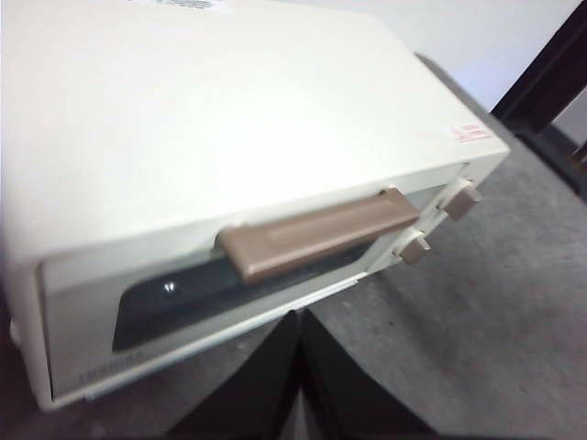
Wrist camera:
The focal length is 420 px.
Along the camera's viewing axis, point x=518, y=55 is 1.291 metres out.
As the crow flies, point x=478, y=41 to point x=266, y=206 is 1.119 metres.
The distance between the lens and point x=478, y=41 is 1.104 metres.
Measured from the camera, point x=77, y=208 is 0.165 metres away.
The depth of point x=366, y=66 exceeds that of point x=102, y=193 by 0.183 metres.
Point x=523, y=45 sits deeper in the scene than point x=266, y=206, by 1.046 metres.
From point x=523, y=45 to point x=77, y=208 it is 1.427 metres.
